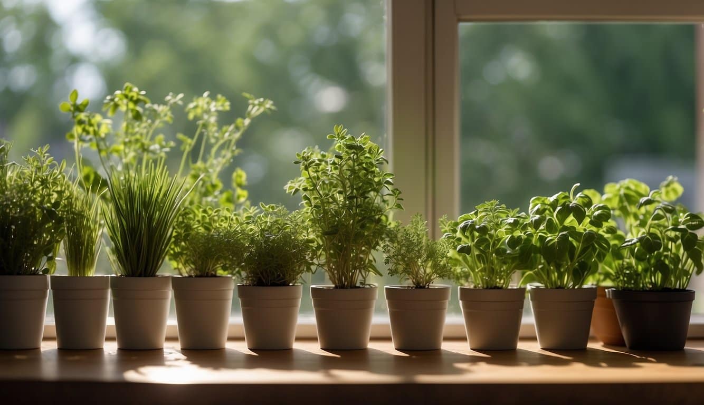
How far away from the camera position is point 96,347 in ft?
3.98

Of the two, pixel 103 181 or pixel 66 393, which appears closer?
pixel 66 393

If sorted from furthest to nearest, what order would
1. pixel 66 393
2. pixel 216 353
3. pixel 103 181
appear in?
pixel 103 181
pixel 216 353
pixel 66 393

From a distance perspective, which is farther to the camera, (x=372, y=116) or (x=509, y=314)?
(x=372, y=116)

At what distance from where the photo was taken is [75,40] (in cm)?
159

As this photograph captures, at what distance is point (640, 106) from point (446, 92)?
597 mm

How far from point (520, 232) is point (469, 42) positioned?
1.90 ft

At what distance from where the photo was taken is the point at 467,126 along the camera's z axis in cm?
157

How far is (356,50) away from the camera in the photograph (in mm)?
1574

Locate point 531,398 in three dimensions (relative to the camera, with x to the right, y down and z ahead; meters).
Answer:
(0.27, 0.29, 0.88)

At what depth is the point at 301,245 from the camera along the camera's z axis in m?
1.21

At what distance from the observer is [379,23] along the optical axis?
1.55m

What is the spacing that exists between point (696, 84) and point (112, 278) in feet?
5.25

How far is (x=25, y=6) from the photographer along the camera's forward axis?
5.18 feet

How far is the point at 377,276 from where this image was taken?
152 centimetres

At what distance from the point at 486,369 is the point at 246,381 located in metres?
0.40

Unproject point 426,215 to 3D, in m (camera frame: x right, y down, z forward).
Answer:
(0.19, 0.03, 1.48)

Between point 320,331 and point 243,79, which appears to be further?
point 243,79

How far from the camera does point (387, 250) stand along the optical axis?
123 cm

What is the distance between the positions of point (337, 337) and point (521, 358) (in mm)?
369

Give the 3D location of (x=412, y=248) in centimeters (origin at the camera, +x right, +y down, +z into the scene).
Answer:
(13, 9, 121)

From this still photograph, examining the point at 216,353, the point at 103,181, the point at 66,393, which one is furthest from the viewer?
the point at 103,181

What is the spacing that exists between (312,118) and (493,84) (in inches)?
19.8
